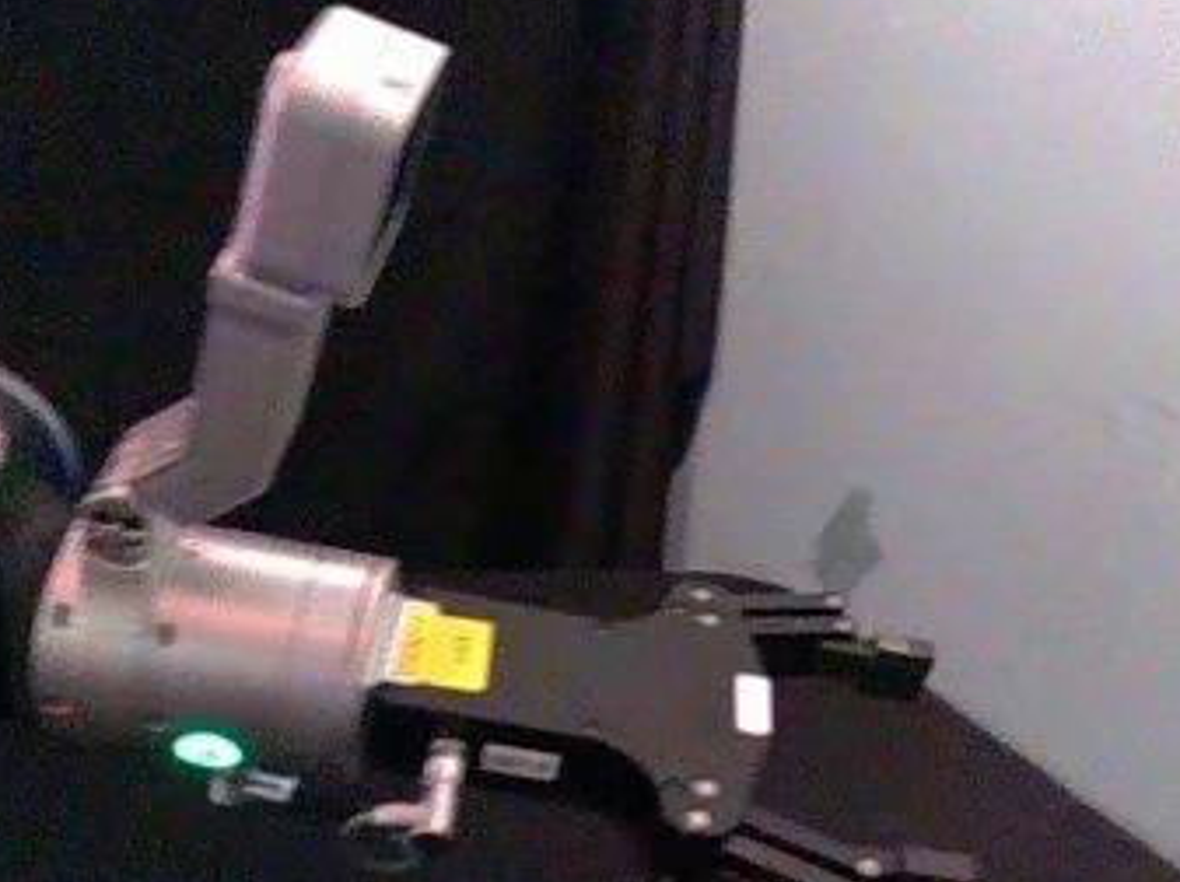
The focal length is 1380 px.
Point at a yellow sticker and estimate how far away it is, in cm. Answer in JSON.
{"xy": [442, 649], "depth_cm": 33.8}
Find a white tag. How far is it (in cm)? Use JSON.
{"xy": [754, 691], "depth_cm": 35.1}
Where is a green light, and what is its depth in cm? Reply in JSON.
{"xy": [201, 750], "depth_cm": 32.6}
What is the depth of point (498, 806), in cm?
54.9
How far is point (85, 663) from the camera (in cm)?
31.1
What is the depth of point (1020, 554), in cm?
68.7
